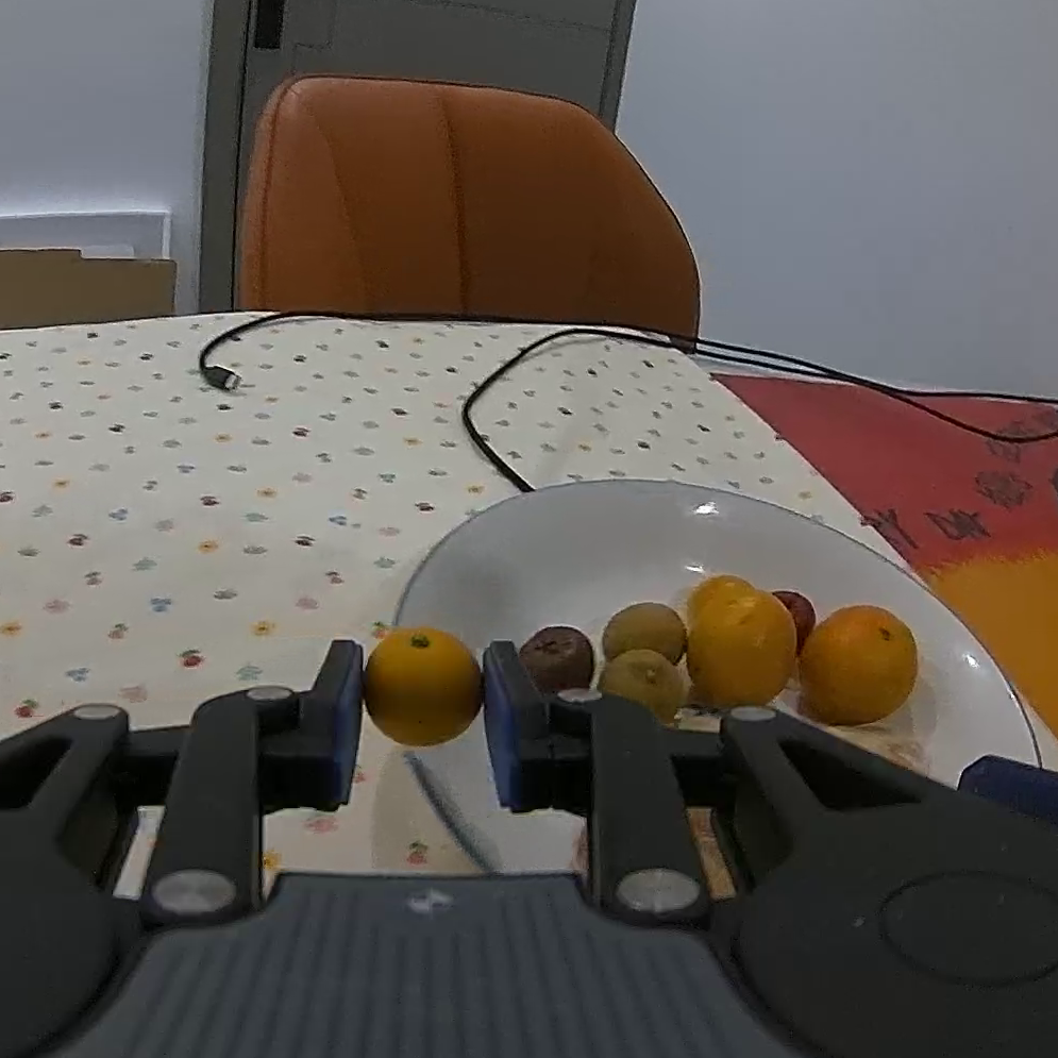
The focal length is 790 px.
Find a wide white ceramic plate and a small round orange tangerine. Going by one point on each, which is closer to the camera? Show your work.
Wide white ceramic plate: pixel (968, 667), depth ≈ 22.5 cm
Small round orange tangerine: pixel (422, 684), depth ≈ 13.9 cm
Comparison: 13.9 < 22.5
Closer to the camera: small round orange tangerine
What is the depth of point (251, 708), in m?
0.099
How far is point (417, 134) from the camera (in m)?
0.647
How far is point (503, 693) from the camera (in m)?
0.123
